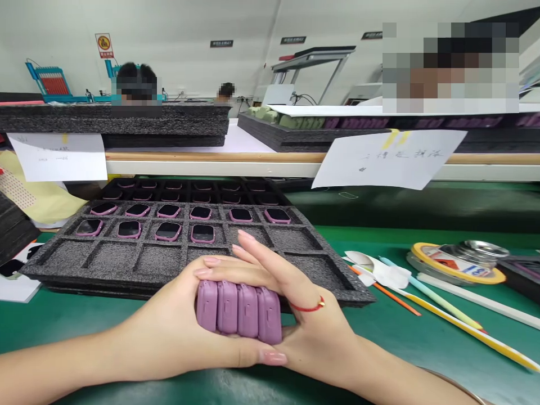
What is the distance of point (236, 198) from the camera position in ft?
1.378

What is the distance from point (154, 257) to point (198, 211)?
14.5 cm

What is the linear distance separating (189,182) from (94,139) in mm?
268

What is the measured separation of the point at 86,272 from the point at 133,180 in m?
0.337

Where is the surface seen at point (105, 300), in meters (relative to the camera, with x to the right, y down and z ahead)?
(-0.233, 0.208, 0.200)

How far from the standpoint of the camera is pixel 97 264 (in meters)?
0.174

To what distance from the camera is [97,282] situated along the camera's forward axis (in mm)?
159

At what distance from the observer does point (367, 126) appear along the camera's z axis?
0.353m

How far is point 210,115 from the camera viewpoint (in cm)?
21.5

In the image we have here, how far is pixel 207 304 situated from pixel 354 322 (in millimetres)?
300

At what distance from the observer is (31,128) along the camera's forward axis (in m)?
0.129

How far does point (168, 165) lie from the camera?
24.8cm

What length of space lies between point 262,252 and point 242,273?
36 mm

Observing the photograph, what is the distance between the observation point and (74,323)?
0.496 ft

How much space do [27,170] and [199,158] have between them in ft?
0.923

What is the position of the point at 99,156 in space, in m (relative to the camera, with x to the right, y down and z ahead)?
(-0.237, -0.097, 0.195)

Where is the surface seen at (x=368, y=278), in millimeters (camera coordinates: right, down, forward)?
(146, 172, 425)

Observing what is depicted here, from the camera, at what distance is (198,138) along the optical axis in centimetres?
27.9
